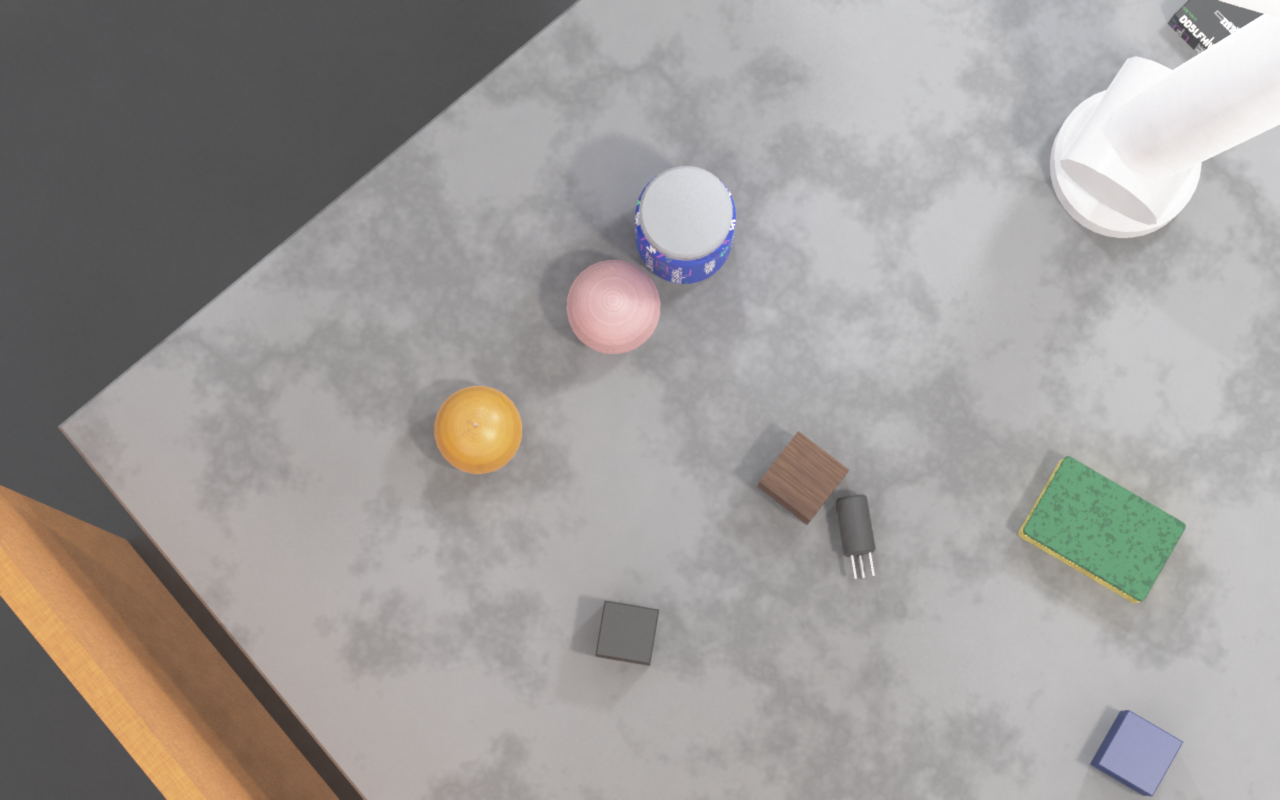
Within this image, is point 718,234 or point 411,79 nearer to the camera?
point 718,234

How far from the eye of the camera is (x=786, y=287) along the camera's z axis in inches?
92.81

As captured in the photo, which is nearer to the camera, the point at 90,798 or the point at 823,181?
the point at 823,181

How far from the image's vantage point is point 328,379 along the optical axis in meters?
2.351

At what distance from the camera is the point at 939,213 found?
236.3cm

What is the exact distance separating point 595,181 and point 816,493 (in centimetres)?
28.2

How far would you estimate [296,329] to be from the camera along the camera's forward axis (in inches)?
92.71

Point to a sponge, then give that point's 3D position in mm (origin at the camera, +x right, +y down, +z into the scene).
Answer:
[1102,530], at (325, 92, 2303)

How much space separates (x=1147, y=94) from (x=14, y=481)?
4.252ft

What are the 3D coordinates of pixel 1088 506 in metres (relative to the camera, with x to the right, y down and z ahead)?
(0.316, 0.075, 2.305)

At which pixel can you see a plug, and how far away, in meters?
(856, 530), 2.306 meters

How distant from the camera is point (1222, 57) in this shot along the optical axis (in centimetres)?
194.6

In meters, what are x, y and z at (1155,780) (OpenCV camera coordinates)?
(0.358, 0.264, 2.274)

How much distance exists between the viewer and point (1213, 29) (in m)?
2.347

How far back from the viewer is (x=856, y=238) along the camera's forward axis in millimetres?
2361

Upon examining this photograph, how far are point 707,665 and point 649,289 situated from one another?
271mm

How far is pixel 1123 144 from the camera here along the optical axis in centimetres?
220.1

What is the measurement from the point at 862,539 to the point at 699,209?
26.3 centimetres
